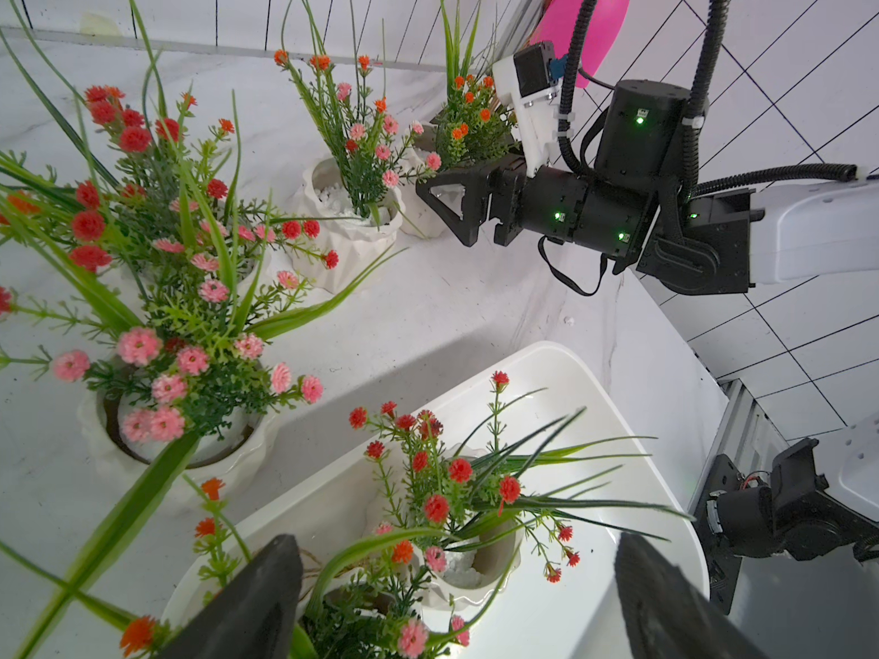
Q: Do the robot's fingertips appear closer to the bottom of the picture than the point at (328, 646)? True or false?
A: False.
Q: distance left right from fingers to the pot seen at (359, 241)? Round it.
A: Just about 7 centimetres to the left.
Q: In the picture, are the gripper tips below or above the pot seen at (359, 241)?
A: In the picture, the gripper tips are below the pot seen at (359, 241).
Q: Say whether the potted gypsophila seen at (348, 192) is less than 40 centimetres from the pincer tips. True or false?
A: True
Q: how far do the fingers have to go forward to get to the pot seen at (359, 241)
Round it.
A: 24 centimetres or so.
